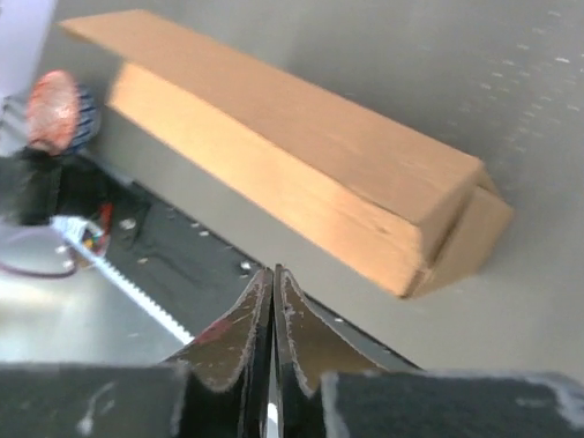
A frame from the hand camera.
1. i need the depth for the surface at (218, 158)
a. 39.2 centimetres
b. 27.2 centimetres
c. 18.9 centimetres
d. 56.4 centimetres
b
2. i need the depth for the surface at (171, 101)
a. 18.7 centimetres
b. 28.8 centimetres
b
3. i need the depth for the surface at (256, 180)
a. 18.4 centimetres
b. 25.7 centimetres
b
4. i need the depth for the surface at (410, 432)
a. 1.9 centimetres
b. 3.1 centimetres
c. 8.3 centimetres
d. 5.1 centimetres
b
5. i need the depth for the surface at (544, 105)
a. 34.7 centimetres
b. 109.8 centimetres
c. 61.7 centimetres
a
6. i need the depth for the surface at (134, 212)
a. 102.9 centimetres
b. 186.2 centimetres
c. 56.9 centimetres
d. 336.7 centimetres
c
